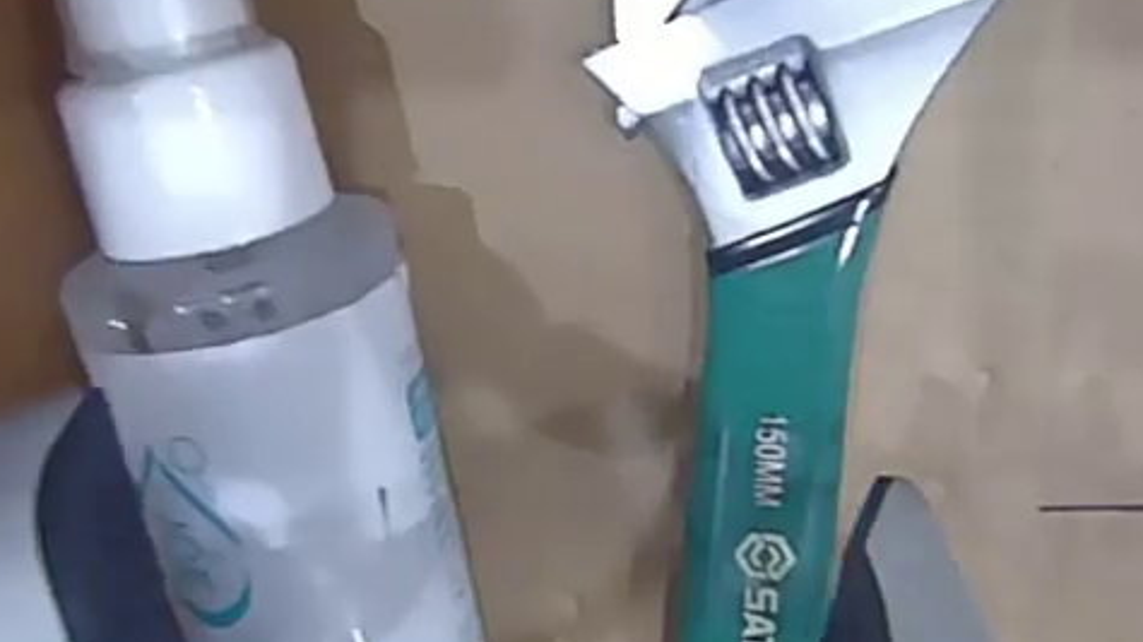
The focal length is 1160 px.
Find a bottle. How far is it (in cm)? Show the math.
Location: (244, 301)
Opposite edges: (94, 383), (406, 275)
Size in pixels = √((406 - 94)² + (383 - 275)²) = 330 px
True size ≈ 3.8 cm
Depth = focal length · true size / size in pixels = 1160 · 3.8 / 330 = 13.4 cm
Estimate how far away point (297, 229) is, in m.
0.133
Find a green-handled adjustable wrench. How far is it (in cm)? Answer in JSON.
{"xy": [780, 90], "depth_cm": 13.1}
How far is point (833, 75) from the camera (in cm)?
12.9
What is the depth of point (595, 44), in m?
0.137
